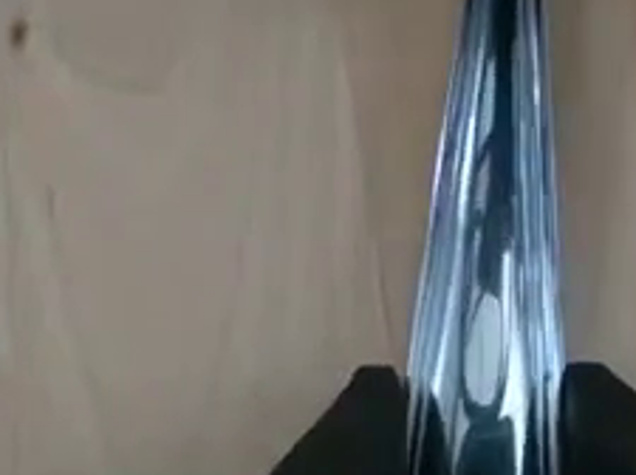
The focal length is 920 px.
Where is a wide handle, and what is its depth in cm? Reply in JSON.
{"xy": [484, 360], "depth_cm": 9.2}
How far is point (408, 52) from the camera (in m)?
0.10
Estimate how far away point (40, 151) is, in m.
0.10
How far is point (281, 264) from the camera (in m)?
0.10
